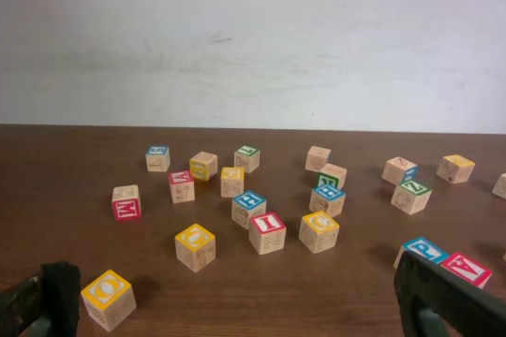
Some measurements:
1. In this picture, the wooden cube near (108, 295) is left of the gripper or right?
Left.
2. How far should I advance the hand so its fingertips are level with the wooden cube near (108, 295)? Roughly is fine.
11 centimeters.
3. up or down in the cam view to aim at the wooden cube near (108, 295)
Down.
